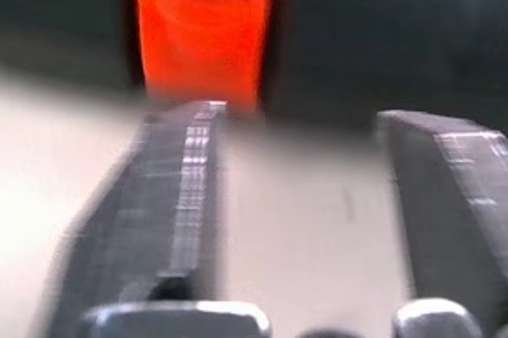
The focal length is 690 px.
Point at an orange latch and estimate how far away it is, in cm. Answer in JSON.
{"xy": [205, 25], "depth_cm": 14.7}
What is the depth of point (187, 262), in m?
0.066
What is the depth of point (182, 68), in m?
0.157
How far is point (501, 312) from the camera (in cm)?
6.6
